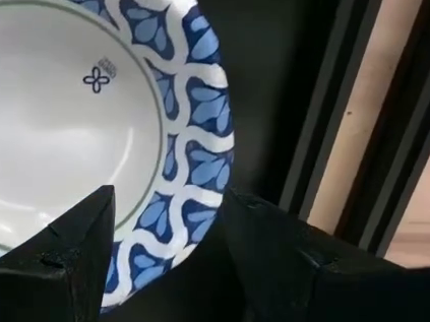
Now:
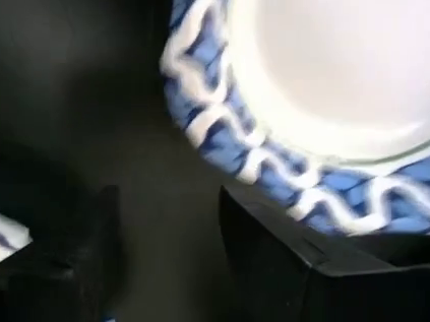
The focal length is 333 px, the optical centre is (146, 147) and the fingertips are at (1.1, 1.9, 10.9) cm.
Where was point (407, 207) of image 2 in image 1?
[144, 260]
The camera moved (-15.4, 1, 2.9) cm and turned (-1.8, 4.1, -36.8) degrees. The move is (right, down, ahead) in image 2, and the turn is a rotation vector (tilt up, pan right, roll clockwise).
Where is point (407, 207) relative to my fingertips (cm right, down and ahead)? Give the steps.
Match in image 1: (144, 260)
Lens distortion: small
Corrected for the turn = (144, 260) rotated by (1.8, -4.1, 36.8) degrees = (58, 219)
Parallax in x = 58 - 407 = -349 px
Pixels from centre = 58 - 146 = -88 px
Depth = (focal length · move right - pixels from centre · move ahead) / parallax = (333 · (-15.4) - (-88) · 2.9) / (-349) = (-5128.2 - (-255.2)) / (-349) = -4873 / (-349) = 14.0 cm
Right of the camera = (x - centre x) · depth / focal length = (407 - 146) · 14.0 / 333 = 11.0 cm
Down from the camera = (y - centre y) · depth / focal length = (207 - 147) · 14.0 / 333 = 2.5 cm
Offset = (right, down, depth) - fingertips = (11.0, 2.5, 14.0) - (1.1, 1.9, 10.9) = (9.9, 0.6, 3.1) cm
Between the fingers? no
